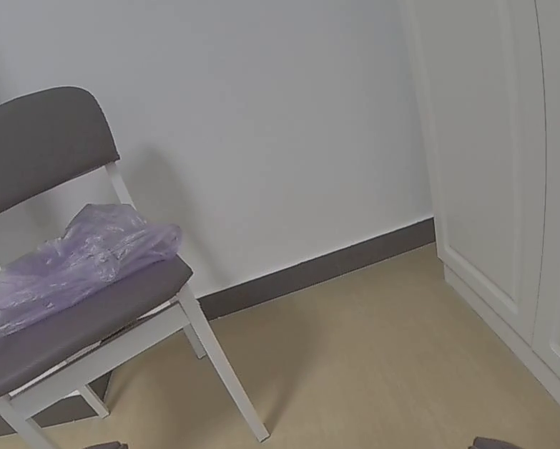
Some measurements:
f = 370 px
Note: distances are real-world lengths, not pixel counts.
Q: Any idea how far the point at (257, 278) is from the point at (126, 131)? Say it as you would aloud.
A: Fifty-seven centimetres.
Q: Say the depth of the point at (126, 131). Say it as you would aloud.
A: Ninety-three centimetres.
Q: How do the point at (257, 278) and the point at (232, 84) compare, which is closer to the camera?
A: The point at (232, 84).
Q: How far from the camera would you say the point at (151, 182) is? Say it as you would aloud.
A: Ninety-nine centimetres.
